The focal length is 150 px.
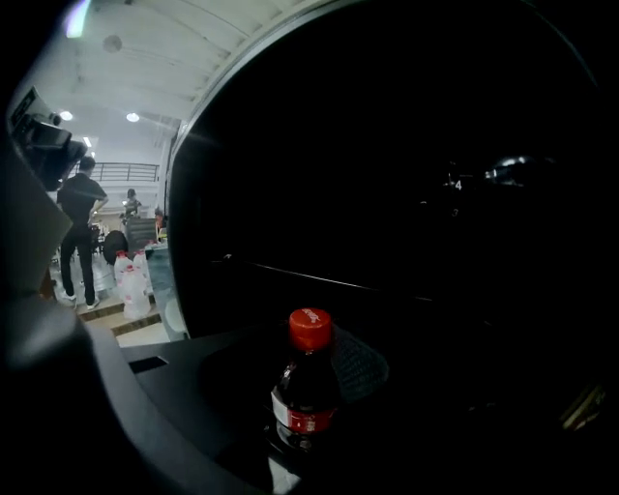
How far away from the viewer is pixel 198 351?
61 mm

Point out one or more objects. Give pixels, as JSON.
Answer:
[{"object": "small dark cola bottle", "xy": [307, 393]}]

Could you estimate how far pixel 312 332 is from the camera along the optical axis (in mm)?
101
